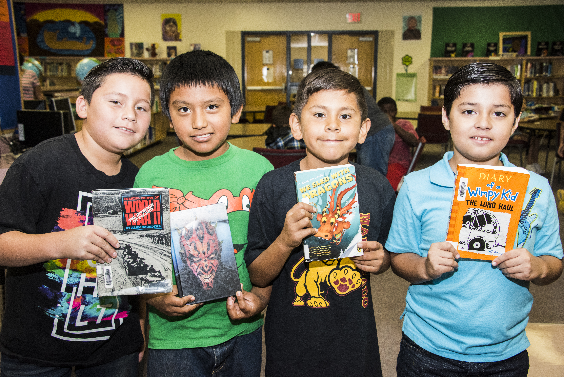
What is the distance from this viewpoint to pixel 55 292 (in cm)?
105

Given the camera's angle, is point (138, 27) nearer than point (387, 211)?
No

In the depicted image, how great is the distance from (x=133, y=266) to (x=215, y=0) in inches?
405

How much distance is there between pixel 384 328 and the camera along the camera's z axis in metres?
2.36

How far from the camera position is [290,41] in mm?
10352

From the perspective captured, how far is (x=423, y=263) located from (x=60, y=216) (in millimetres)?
974

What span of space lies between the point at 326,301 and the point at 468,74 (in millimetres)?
723

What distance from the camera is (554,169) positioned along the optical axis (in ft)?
18.0

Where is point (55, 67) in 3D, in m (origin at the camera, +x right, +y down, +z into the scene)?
(-6.18, -3.31, 10.32)

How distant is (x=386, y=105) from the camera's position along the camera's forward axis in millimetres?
4805

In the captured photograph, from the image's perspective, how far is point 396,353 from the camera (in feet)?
6.95

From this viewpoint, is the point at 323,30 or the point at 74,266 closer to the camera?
the point at 74,266

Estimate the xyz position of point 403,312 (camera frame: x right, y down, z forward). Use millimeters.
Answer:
(363, 368, 1125)

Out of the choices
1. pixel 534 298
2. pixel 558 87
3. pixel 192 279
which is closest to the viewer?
pixel 192 279

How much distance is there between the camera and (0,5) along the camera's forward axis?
128 inches

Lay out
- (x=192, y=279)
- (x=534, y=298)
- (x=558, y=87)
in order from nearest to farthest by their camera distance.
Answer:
(x=192, y=279) < (x=534, y=298) < (x=558, y=87)

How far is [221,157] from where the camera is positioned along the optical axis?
3.75 ft

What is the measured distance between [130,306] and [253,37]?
10.3 metres

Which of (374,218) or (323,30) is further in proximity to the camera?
(323,30)

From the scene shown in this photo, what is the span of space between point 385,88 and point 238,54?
4115mm

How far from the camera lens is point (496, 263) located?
915 mm

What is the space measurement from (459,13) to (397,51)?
68.3 inches

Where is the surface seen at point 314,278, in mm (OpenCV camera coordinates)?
(92, 252, 1058)
